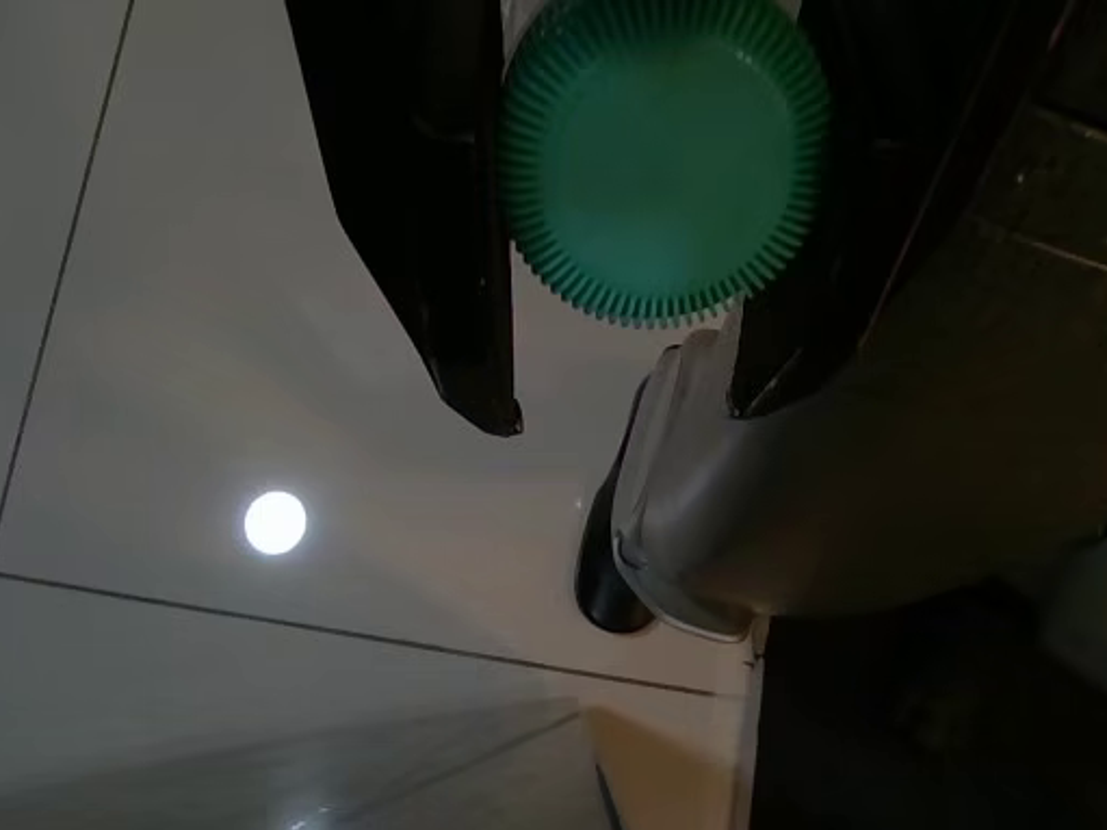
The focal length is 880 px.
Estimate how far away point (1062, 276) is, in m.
0.098
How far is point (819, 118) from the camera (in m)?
0.071
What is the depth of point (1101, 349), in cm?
10.5
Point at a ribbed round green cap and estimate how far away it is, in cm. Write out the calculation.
Location: (661, 120)
Opposite edges: (501, 162), (819, 162)
Size in the image = 819 - 501 = 318 px
True size ≈ 2.7 cm
Distance from the camera = focal length · true size / size in the image = 880 · 2.7 / 318 = 7.5 cm
